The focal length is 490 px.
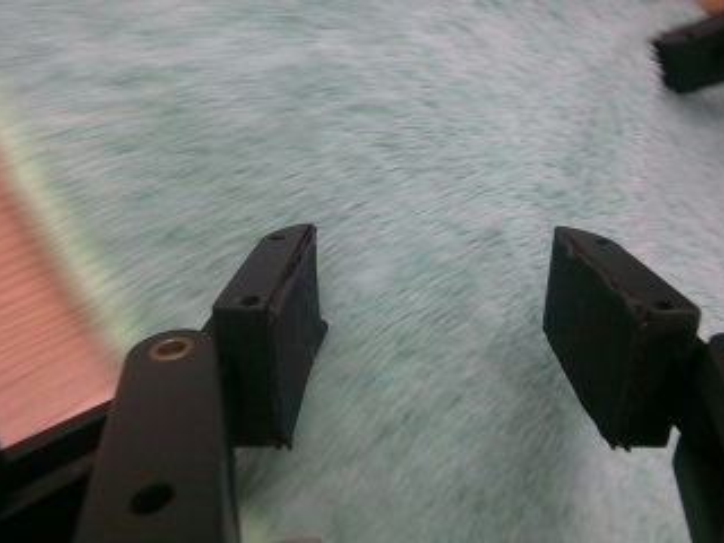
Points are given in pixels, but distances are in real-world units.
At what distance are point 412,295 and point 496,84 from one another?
0.275 ft

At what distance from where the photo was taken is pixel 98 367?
10.0cm

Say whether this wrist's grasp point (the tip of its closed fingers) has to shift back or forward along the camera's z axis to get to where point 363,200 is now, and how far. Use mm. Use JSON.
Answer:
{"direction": "forward", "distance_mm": 18}

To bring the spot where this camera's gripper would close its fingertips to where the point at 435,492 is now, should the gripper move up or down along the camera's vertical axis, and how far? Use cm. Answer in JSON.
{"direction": "down", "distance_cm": 4.3}

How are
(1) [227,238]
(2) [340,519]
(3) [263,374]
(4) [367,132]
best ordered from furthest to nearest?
(4) [367,132], (1) [227,238], (2) [340,519], (3) [263,374]

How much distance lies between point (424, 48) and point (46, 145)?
0.361 feet

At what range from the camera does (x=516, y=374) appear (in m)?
0.114

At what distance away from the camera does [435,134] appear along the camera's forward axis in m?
0.143

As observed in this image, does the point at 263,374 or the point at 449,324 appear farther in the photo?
the point at 449,324

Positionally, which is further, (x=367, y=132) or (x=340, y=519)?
(x=367, y=132)

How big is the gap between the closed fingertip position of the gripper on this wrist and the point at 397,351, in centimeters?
2.0

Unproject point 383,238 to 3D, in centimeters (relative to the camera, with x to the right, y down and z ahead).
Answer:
(0.6, -0.8, 12.4)

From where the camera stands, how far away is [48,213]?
0.112 m

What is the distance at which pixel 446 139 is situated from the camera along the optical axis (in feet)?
0.470

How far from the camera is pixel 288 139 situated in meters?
0.132

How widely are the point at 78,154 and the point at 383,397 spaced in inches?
3.53

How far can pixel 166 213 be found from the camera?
11.6 cm

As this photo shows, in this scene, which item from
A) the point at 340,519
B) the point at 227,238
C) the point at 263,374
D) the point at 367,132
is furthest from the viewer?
the point at 367,132

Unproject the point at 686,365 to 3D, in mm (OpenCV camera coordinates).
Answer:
(48, 14, 69)

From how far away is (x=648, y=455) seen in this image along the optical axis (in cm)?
9.9

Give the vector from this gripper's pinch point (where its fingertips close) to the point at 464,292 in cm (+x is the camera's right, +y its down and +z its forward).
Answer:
(0.7, 0.3, 1.1)

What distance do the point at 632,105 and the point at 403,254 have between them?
4.39 inches

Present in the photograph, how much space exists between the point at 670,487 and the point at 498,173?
9.0 cm

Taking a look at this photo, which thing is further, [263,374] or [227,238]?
[227,238]

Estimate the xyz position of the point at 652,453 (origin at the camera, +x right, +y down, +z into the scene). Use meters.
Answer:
(0.062, 0.039, 0.099)

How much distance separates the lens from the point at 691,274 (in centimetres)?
13.3

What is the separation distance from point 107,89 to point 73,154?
0.021 meters
